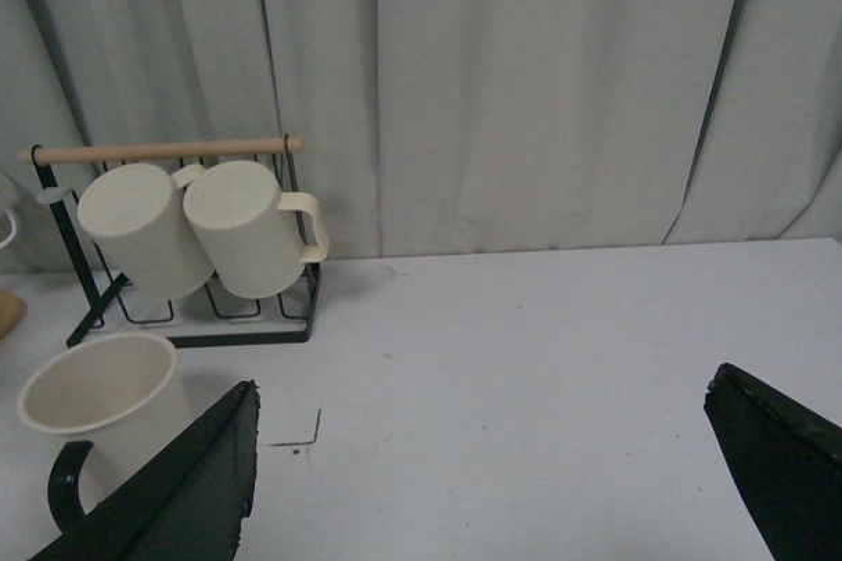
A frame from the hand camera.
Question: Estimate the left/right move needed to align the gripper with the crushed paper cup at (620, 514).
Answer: No crushed paper cup visible

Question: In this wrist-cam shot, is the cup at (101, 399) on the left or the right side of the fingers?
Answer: Left

